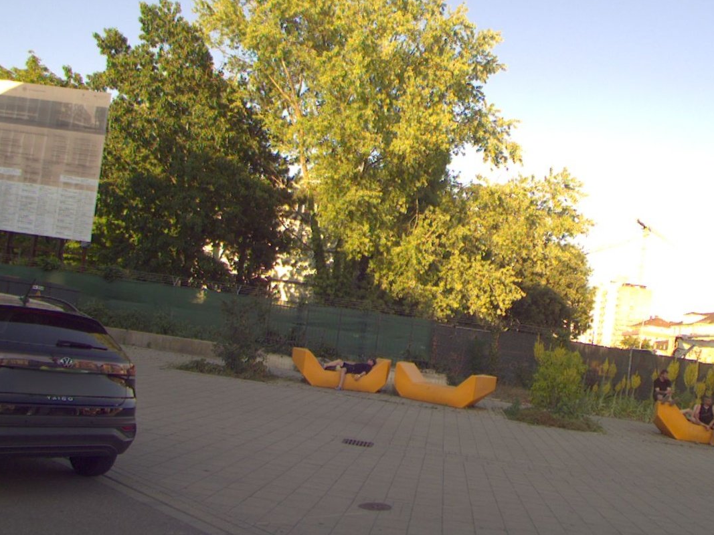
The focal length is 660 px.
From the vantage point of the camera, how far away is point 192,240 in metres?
33.9

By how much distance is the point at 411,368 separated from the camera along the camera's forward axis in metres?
18.8

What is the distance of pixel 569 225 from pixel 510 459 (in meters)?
25.0

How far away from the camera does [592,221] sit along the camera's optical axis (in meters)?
34.3

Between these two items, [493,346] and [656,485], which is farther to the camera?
[493,346]

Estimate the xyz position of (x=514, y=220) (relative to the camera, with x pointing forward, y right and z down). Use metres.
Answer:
(36.20, 8.75, -2.47)

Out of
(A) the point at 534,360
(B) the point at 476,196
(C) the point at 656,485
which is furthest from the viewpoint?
(B) the point at 476,196

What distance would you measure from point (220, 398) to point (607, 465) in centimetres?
729

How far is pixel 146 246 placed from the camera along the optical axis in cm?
3398

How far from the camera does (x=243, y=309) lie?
19126 mm

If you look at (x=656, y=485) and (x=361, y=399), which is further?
(x=361, y=399)

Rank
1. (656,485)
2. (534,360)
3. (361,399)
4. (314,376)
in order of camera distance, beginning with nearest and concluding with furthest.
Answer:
(656,485) → (361,399) → (314,376) → (534,360)

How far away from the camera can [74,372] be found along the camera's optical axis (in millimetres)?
5236

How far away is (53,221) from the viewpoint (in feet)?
92.6

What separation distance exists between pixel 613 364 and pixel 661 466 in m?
12.1

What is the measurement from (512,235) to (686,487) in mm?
26149

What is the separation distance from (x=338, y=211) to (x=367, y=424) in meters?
23.1

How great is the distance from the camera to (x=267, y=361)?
22.6 metres

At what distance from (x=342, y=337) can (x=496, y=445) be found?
13513 millimetres

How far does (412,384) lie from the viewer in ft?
59.7

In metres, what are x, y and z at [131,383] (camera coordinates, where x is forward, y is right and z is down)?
(5.47, -1.83, 0.92)

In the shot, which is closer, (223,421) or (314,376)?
(223,421)

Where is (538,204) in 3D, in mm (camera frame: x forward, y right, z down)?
(37206, 10317, -3433)
